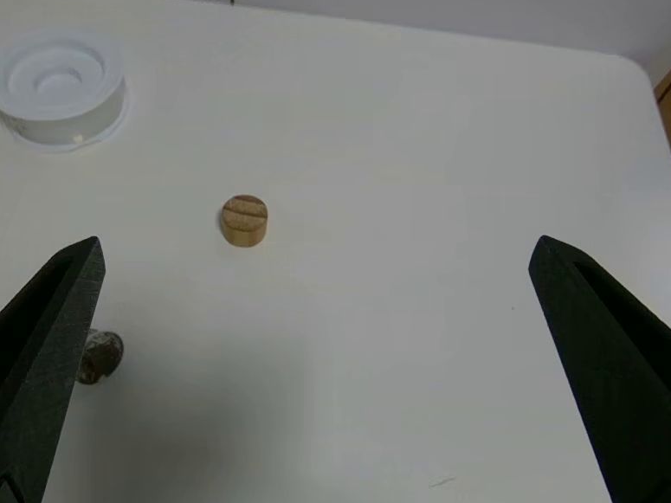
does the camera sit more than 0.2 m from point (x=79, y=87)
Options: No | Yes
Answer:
Yes
